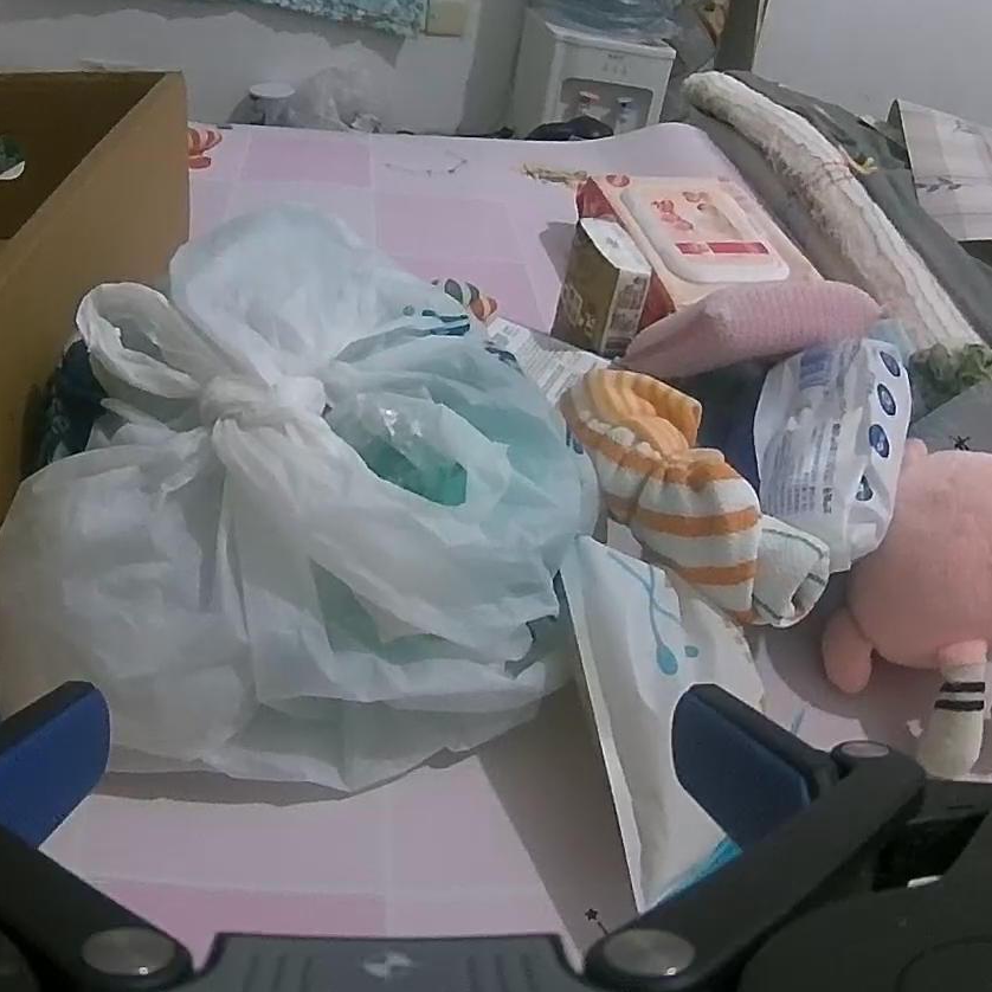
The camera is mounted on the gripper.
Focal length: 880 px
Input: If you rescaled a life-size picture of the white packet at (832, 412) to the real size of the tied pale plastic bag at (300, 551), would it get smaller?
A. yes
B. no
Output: B. no
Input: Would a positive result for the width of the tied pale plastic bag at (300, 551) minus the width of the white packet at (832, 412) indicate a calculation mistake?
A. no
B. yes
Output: A. no
